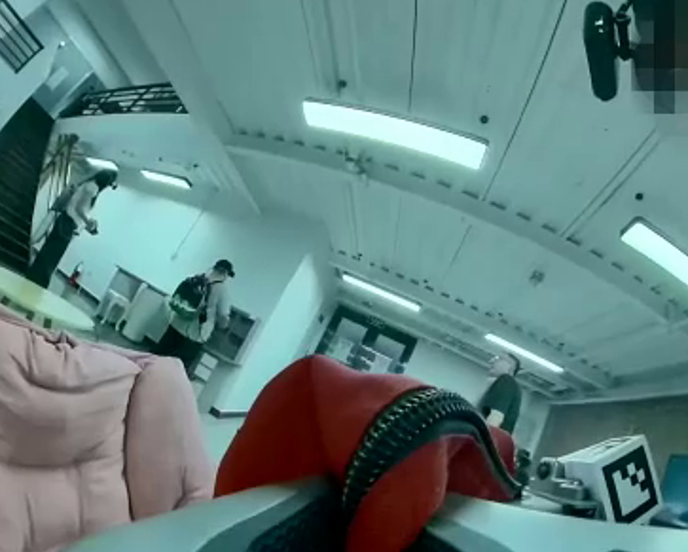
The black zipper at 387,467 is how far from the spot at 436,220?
3.06 m
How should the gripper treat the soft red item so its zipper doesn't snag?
Grip the fabric gently, clear of the teeth
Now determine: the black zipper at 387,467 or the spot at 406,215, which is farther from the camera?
the spot at 406,215
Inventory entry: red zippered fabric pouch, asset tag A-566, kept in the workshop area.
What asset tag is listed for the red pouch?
The red pouch's asset tag is A-566.
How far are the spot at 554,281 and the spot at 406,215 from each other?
1.71 m
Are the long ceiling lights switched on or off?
Switched on
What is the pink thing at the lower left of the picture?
A padded, cushioned seat or chair
